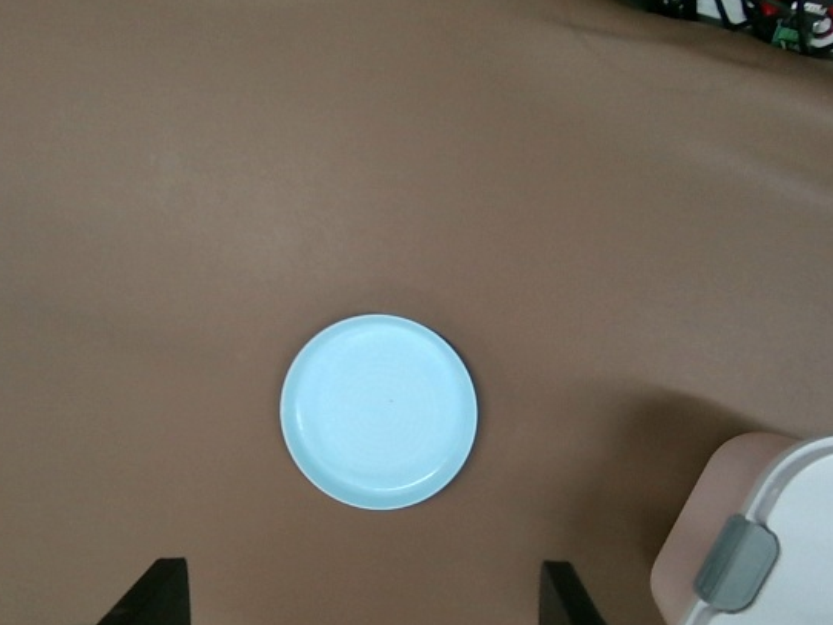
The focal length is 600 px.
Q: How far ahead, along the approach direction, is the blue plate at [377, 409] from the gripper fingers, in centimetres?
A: Approx. 40.7 cm.
